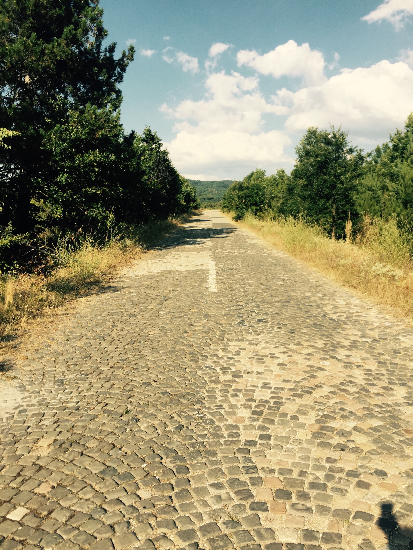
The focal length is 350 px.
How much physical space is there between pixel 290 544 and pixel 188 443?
1.04 m

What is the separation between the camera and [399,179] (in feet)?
42.5

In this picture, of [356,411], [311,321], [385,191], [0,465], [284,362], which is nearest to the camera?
[0,465]

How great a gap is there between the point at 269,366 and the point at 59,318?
377cm

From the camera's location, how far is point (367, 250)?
11.0 meters

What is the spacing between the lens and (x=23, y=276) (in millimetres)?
7910

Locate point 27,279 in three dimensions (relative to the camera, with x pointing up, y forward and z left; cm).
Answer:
(-9, 775, 392)

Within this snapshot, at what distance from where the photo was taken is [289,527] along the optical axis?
6.79 ft

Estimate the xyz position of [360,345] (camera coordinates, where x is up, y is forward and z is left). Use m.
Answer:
(-0.96, 4.82, -2.09)

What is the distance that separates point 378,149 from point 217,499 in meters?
49.7

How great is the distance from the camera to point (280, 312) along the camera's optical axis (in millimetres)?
6371

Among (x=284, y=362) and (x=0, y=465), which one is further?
(x=284, y=362)

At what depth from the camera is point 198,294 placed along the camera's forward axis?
7.70m

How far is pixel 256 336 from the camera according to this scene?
5.16 metres

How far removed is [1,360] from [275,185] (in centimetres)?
3555

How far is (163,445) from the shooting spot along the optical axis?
2.78 meters

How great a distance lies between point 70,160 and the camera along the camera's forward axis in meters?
10.3

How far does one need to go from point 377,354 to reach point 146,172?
12.2 meters

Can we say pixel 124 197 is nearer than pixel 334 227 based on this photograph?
Yes

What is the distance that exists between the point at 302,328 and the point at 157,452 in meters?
3.46

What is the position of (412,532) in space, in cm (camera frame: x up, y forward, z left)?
(-147, 202, -117)

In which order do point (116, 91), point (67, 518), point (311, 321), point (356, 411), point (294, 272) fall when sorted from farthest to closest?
point (116, 91)
point (294, 272)
point (311, 321)
point (356, 411)
point (67, 518)

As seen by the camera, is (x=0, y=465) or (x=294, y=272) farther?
(x=294, y=272)
